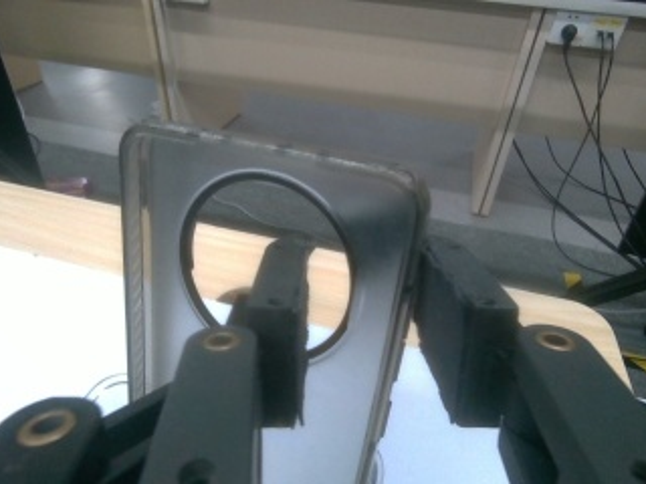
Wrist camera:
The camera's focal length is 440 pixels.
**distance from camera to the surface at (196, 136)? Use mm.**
108 millimeters

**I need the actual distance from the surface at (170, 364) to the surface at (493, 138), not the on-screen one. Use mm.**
1465 millimeters

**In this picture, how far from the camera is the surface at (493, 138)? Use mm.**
1409 millimeters

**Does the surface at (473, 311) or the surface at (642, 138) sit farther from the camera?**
the surface at (642, 138)

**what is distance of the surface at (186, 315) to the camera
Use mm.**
119 millimeters

